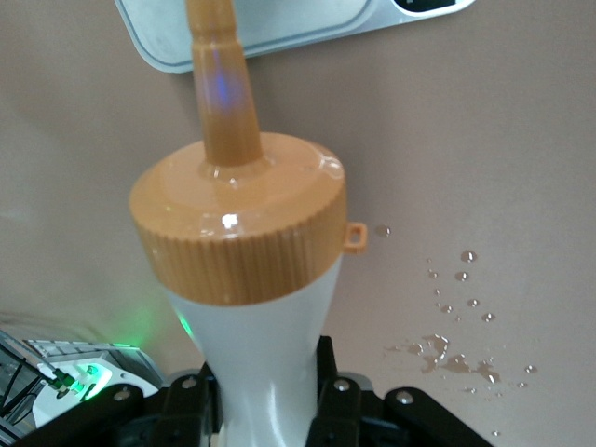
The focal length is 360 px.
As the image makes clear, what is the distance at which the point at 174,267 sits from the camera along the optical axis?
83 mm

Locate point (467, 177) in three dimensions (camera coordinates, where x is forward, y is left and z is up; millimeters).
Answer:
(261, -121, 35)

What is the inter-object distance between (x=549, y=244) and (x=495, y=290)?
6.1cm

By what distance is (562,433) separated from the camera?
1.395ft

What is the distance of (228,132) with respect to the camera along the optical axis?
9.3 centimetres

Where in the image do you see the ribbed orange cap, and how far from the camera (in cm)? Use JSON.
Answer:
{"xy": [238, 233], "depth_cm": 8.0}

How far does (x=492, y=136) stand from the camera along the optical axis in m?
0.24

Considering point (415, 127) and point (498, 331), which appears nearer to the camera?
point (415, 127)

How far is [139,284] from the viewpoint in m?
0.42

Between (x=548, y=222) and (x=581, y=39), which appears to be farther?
(x=548, y=222)

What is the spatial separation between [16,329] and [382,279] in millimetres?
581

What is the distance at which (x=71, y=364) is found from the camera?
551mm

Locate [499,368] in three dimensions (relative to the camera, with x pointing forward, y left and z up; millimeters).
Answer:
(378, -211, -152)

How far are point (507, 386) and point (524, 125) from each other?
303mm

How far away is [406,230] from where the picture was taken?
0.984 feet

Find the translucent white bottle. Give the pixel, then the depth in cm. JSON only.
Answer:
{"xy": [261, 345], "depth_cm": 10.1}

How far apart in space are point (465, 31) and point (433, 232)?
148 mm

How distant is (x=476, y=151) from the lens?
24.9 centimetres

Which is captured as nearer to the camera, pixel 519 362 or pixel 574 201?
pixel 574 201
